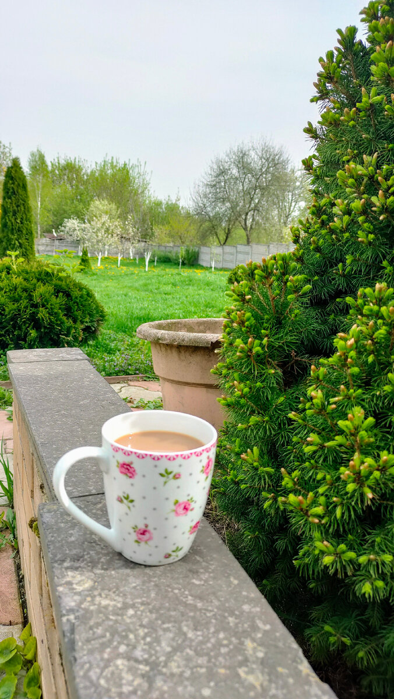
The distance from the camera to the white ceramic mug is 410mm.
